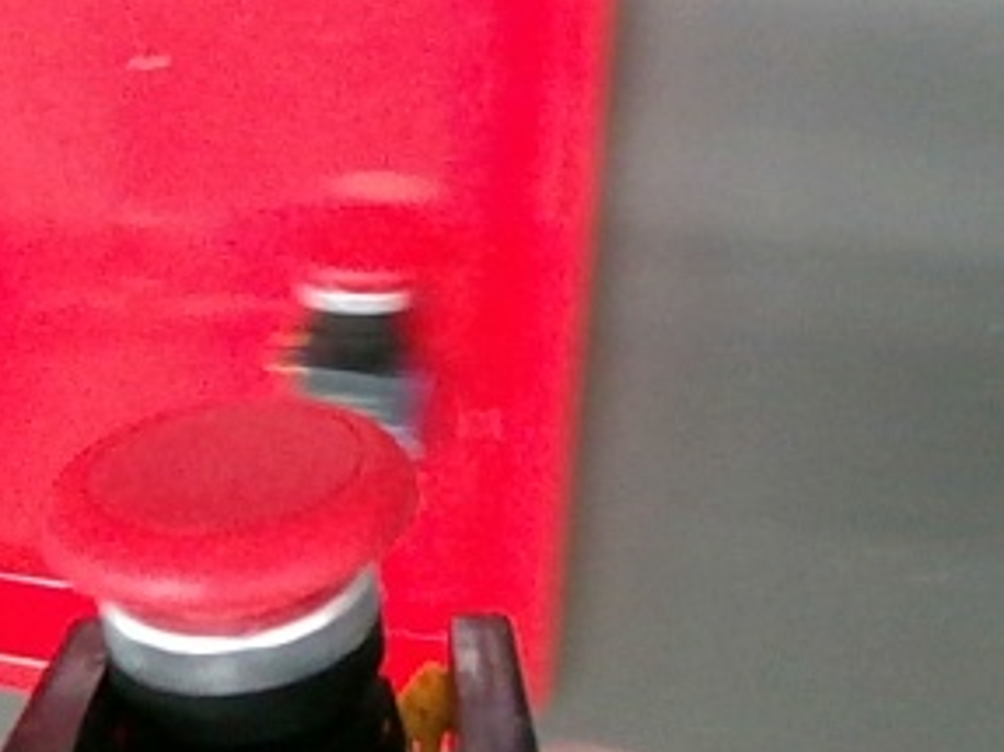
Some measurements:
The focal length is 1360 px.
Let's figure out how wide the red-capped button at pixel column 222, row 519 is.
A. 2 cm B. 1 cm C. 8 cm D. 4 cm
D
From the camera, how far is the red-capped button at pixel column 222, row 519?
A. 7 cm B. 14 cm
B
